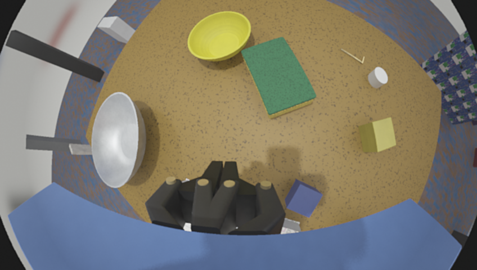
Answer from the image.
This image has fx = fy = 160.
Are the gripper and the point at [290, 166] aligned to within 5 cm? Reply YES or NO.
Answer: NO
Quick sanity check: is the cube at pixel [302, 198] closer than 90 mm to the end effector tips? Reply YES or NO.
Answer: NO
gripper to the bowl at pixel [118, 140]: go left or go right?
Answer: left
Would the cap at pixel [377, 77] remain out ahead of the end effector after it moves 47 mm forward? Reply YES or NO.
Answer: YES
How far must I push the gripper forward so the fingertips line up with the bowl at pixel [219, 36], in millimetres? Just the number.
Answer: 210
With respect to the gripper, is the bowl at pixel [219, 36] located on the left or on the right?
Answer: left
